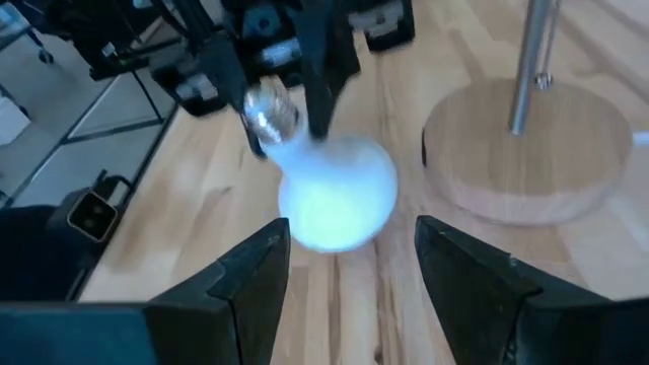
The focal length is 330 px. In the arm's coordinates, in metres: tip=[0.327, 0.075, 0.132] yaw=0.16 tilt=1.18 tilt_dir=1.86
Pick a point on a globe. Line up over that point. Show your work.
Globe: pixel (337, 203)
Going straight down, the gripper lands: below the image
Error right in the image ≈ -0.016 m
Error up in the image ≈ 0.057 m
Image right, in the arm's axes = (cos(yaw), sin(yaw)) = (cos(0.16), sin(0.16)) = (0.987, 0.159)
Image up, in the arm's axes = (-sin(yaw), cos(yaw)) = (-0.159, 0.987)
Move = error right · image right + error up · image up = -0.016 · (0.987, 0.159) + 0.057 · (-0.159, 0.987) = (-0.025, 0.054) m
Target = tip + move = (0.327, 0.075) + (-0.025, 0.054) = (0.302, 0.129) m
Distance to move = √((-0.025)² + 0.054²) = 0.060 m
Already lined up (within 0.02 m)? 0.060 ≥ 0.02, so no
